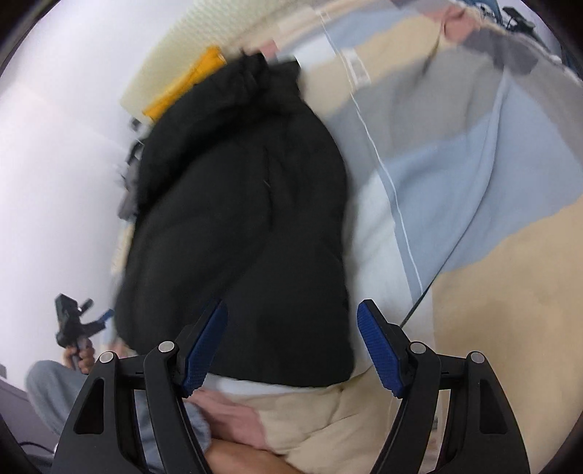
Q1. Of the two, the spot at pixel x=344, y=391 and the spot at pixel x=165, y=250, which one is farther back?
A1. That's the spot at pixel x=165, y=250.

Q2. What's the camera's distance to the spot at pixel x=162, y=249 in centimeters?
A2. I'd estimate 23.2 cm.

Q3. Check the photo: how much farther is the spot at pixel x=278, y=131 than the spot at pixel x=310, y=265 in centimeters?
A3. 9.8 cm, approximately.

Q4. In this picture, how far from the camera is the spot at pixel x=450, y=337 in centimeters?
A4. Around 10.5 cm.

